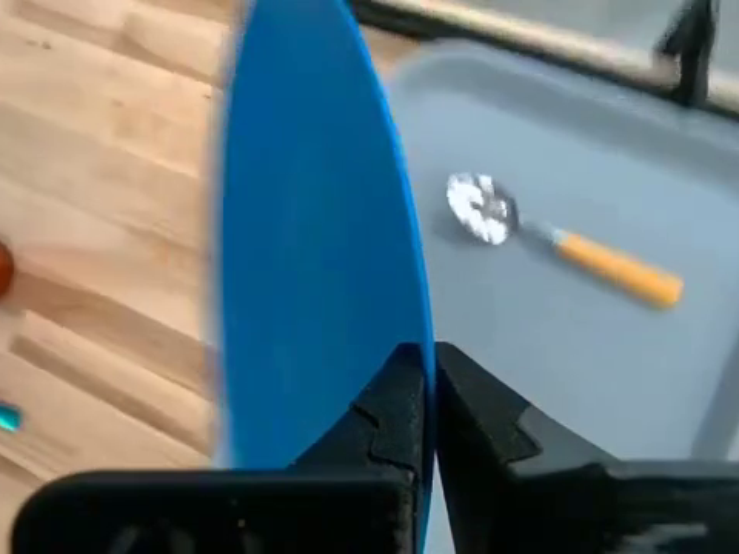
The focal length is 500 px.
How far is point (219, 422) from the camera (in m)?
0.435
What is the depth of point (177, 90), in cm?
48.2
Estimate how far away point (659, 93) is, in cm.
39.0
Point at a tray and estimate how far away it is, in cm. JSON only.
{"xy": [687, 190], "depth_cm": 39.3}
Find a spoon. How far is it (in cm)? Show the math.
Location: (482, 202)
Edge pixels: (447, 188), (668, 306)
Span in the image = √((668 − 447)² + (306 − 188)²) = 251 px
Actual span ≈ 19.4 cm
Distance = focal length × actual span ÷ span in the image = 500 × 19.4 ÷ 251 = 38.6 cm
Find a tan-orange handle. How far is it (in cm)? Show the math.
Location: (650, 283)
Edge pixels: (557, 243), (679, 295)
Span in the image = √((679 − 557)² + (295 − 243)²) = 133 px
Actual span ≈ 9.8 cm
Distance = focal length × actual span ÷ span in the image = 500 × 9.8 ÷ 133 = 36.8 cm
